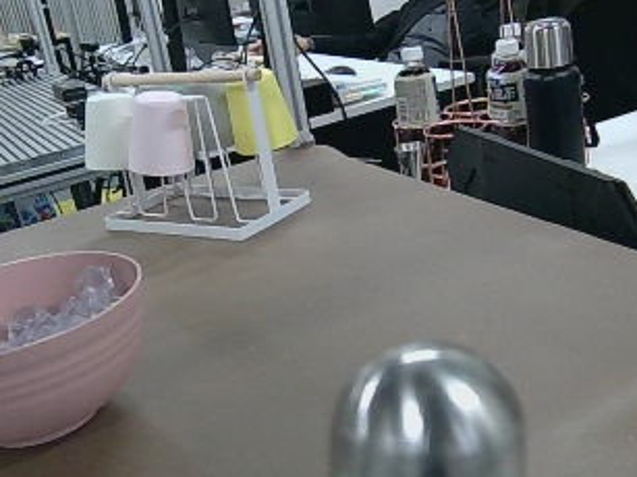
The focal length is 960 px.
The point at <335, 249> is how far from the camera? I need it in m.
0.976 metres

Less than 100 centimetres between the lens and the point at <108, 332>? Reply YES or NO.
YES

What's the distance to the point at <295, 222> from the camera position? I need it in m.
1.081 metres

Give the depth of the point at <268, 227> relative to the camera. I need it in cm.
108.2 centimetres

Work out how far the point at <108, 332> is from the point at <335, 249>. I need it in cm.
35.9 centimetres

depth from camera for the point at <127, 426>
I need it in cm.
69.9 centimetres

